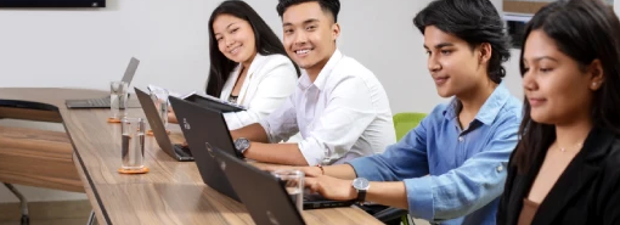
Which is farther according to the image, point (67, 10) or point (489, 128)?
point (67, 10)

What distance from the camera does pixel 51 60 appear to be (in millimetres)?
5384

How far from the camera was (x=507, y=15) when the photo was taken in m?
5.87

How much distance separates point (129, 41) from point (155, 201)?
2.98 m

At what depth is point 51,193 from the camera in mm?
5579

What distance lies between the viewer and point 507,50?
8.47 feet

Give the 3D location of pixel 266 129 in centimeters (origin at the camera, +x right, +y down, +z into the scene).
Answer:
(-16, 6, 372)

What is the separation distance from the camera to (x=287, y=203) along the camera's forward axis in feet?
4.87

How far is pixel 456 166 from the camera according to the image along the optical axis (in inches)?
104

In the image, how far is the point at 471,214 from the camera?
8.59ft

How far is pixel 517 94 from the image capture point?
549 centimetres

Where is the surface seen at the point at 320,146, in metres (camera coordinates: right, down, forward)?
(0.03, 0.11, 3.17)

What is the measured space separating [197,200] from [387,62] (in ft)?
11.1

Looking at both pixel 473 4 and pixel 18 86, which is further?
pixel 18 86

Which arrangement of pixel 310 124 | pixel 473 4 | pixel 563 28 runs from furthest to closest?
pixel 310 124 → pixel 473 4 → pixel 563 28

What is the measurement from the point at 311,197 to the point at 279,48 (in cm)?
185

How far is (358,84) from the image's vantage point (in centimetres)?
326

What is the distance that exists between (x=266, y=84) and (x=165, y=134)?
85 cm

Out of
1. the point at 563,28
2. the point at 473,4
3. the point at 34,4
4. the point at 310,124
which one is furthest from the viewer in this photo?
the point at 34,4

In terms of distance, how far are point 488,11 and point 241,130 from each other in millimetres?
1418

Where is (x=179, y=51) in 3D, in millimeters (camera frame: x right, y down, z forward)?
(-722, -336, 5540)

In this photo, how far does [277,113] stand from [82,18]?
6.82 ft
